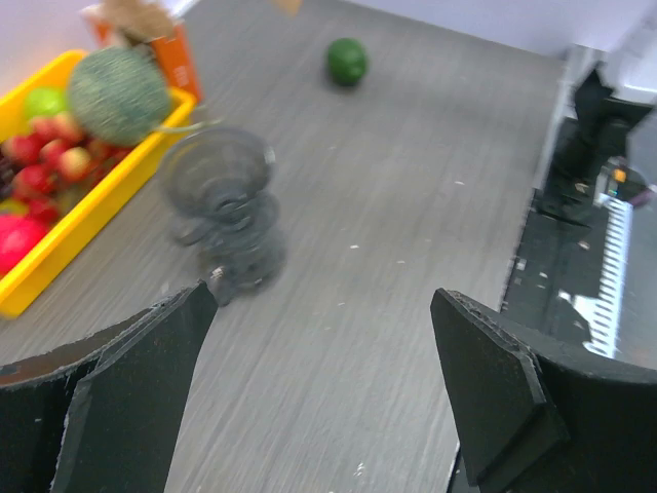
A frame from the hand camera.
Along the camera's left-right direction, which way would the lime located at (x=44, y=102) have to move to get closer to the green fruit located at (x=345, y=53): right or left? Right.
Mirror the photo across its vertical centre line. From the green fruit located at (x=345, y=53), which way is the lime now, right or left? Right.
